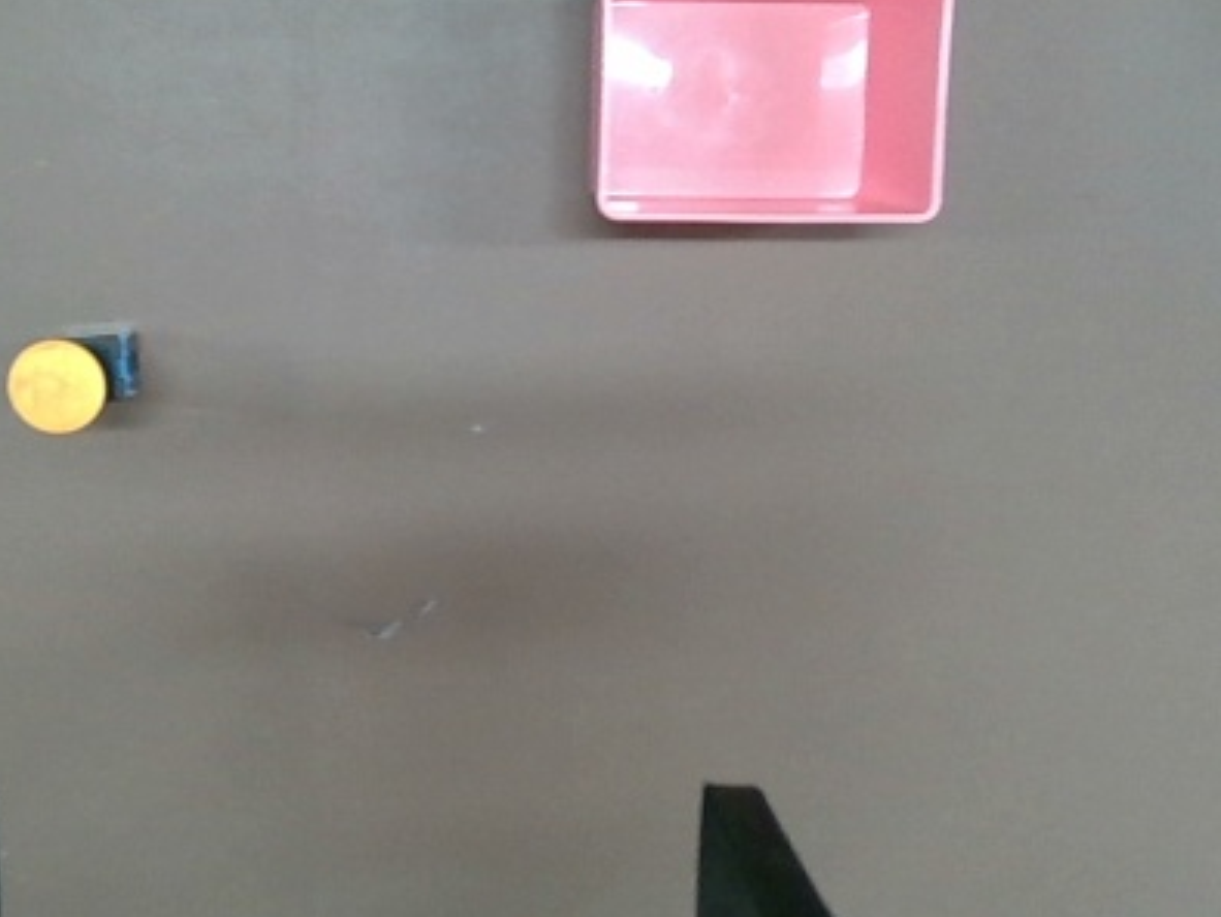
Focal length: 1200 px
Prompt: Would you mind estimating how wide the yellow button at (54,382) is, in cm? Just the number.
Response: 4.1

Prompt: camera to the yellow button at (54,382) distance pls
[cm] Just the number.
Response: 48.5

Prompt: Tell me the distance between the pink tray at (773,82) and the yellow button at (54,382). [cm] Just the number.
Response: 34.9

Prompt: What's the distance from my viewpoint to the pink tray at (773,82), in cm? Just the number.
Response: 55.8

